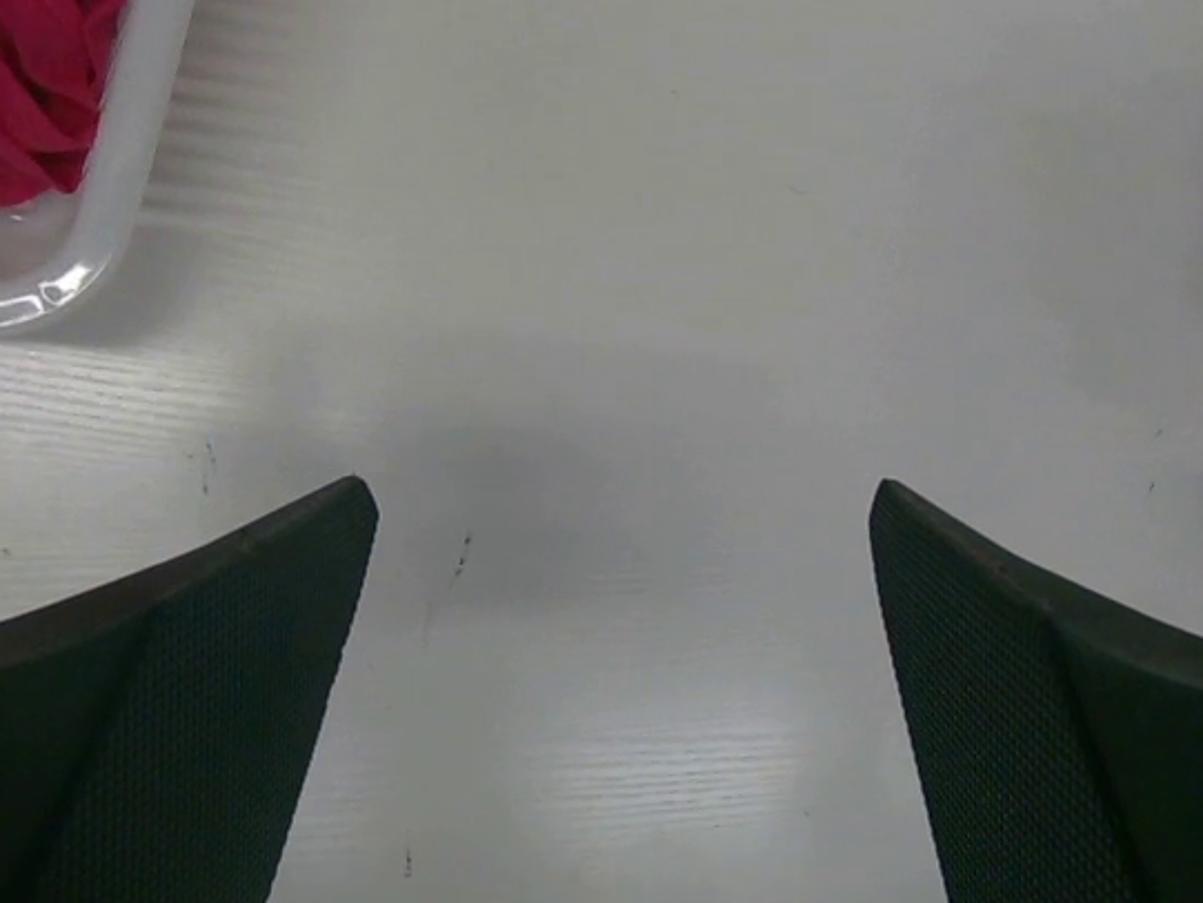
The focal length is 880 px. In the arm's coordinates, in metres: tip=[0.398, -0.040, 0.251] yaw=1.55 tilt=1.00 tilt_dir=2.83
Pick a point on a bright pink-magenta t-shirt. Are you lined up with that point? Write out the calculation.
Bright pink-magenta t-shirt: at (25, 21)
Spot straight below the gripper: (412, 460)
Offset right in the picture: about -0.128 m
Offset up in the picture: about 0.136 m
Picture right, in the arm's axes = (cos(yaw), sin(yaw)) = (cos(1.55), sin(1.55)) = (0.021, 1.000)
Picture up, in the arm's axes = (-sin(yaw), cos(yaw)) = (-1.000, 0.021)
Move = offset right * picture right + offset up * picture up = -0.128 * (0.021, 1.000) + 0.136 * (-1.000, 0.021) = (-0.139, -0.125) m
Target = tip + move = (0.398, -0.040) + (-0.139, -0.125) = (0.259, -0.165) m
Distance to move = sqrt((-0.139)^2 + (-0.125)^2) = 0.187 m
Lined up (within 0.02 m)? 0.187 >= 0.02, so no
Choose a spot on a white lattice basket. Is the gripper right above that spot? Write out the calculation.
White lattice basket: at (145, 121)
Spot straight below the gripper: (412, 460)
Offset right in the picture: about -0.089 m
Offset up in the picture: about 0.095 m
Picture right, in the arm's axes = (cos(yaw), sin(yaw)) = (cos(1.55), sin(1.55)) = (0.021, 1.000)
Picture up, in the arm's axes = (-sin(yaw), cos(yaw)) = (-1.000, 0.021)
Move = offset right * picture right + offset up * picture up = -0.089 * (0.021, 1.000) + 0.095 * (-1.000, 0.021) = (-0.097, -0.087) m
Target = tip + move = (0.398, -0.040) + (-0.097, -0.087) = (0.301, -0.127) m
Distance to move = sqrt((-0.097)^2 + (-0.087)^2) = 0.130 m
Lined up (within 0.02 m)? 0.130 >= 0.02, so no
